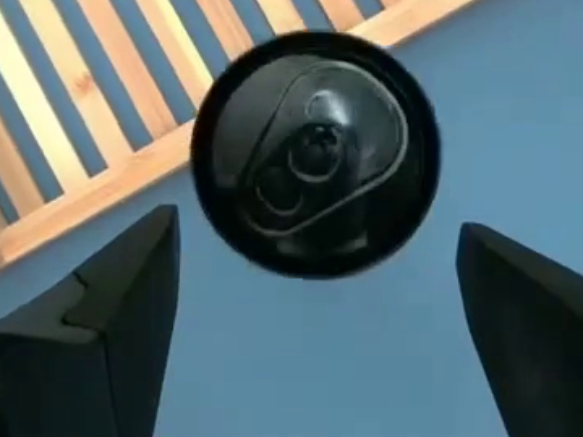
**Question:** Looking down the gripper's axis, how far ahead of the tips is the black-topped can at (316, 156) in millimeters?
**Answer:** 13mm.

